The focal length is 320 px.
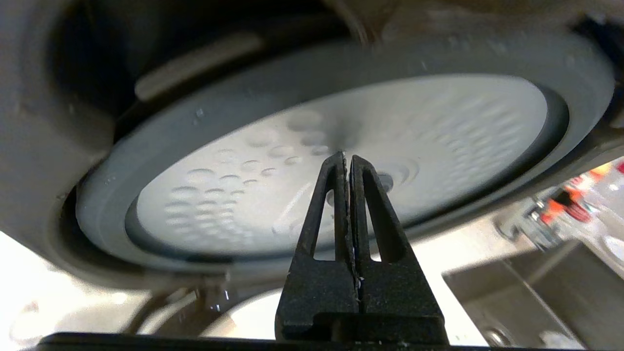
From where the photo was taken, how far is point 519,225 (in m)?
0.669

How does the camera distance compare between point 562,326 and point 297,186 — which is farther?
point 562,326

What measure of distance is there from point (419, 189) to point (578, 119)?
0.084 meters

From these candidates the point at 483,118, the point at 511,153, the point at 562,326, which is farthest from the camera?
the point at 562,326

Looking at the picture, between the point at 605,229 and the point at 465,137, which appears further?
the point at 605,229

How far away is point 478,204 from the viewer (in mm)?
242

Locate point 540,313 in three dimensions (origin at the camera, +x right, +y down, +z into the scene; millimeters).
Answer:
(573, 336, 785)

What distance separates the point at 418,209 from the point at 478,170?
0.054 metres

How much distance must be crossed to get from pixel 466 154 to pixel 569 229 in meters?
0.882

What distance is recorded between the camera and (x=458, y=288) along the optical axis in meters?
0.553

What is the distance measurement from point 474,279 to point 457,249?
61 millimetres

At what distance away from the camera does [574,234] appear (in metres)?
0.805

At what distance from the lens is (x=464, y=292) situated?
0.553 meters

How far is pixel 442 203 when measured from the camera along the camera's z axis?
237mm

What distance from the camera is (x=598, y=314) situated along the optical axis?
0.752m

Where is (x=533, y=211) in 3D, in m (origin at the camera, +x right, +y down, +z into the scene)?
(0.449, 0.065, 0.639)

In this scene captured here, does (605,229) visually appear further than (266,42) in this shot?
Yes

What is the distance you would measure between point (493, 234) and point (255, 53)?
29.58 inches

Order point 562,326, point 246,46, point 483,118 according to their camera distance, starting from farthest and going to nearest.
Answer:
1. point 562,326
2. point 483,118
3. point 246,46

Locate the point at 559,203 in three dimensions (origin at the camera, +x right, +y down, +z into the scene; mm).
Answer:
(610, 58, 774)

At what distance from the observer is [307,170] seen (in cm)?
14.2

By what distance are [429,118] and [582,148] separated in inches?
4.62

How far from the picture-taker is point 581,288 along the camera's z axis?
2.560 feet
